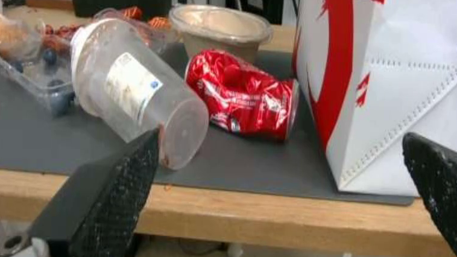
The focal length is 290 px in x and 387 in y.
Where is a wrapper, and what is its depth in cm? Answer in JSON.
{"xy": [242, 95], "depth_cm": 33.3}
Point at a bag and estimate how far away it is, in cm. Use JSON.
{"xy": [423, 46], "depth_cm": 22.8}
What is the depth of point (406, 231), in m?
0.244
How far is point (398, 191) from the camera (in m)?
0.271
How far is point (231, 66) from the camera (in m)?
0.346
